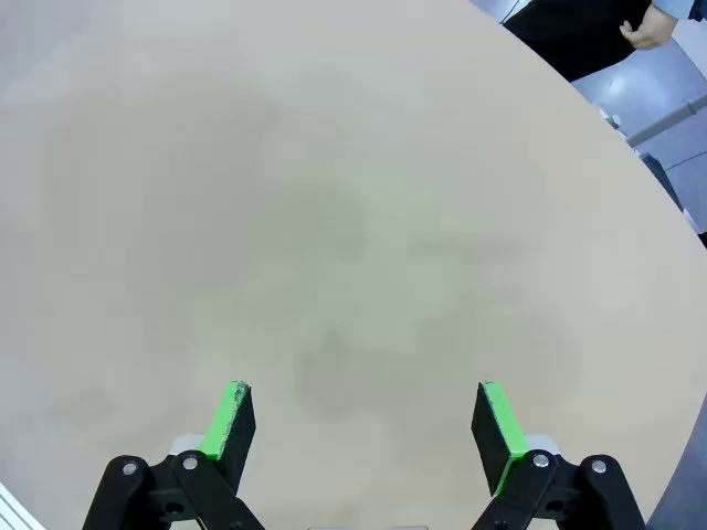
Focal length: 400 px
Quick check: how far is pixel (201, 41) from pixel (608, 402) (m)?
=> 0.445 m
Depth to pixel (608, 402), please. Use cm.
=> 27.9 cm
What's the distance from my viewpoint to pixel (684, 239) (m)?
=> 0.322 m
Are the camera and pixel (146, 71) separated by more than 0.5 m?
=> no
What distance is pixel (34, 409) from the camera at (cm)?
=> 20.7 cm
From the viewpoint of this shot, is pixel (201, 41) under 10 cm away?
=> no
